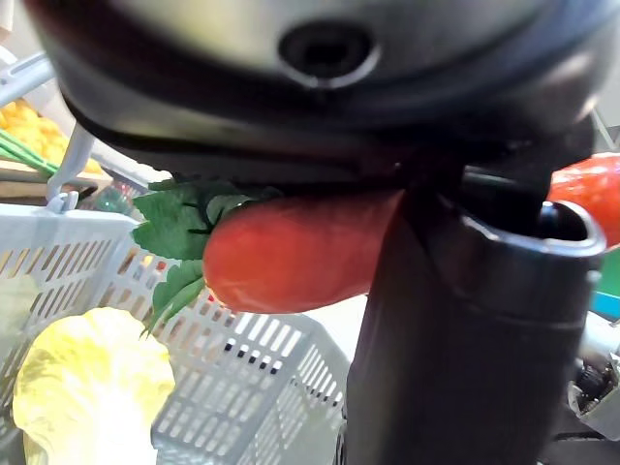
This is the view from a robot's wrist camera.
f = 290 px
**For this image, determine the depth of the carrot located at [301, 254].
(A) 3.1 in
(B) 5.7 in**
A

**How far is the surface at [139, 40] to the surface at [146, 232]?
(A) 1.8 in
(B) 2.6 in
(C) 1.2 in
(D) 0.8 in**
B

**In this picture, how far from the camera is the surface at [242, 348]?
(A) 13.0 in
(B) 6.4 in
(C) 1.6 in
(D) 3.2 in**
A

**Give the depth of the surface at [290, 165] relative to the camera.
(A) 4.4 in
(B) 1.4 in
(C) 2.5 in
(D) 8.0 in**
C

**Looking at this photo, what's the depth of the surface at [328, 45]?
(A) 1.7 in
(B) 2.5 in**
A

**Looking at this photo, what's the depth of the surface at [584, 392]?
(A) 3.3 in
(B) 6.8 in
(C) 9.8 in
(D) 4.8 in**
B

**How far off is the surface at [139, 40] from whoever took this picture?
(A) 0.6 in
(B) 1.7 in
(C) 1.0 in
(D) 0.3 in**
B

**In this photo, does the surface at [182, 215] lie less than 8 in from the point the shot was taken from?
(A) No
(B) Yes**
B

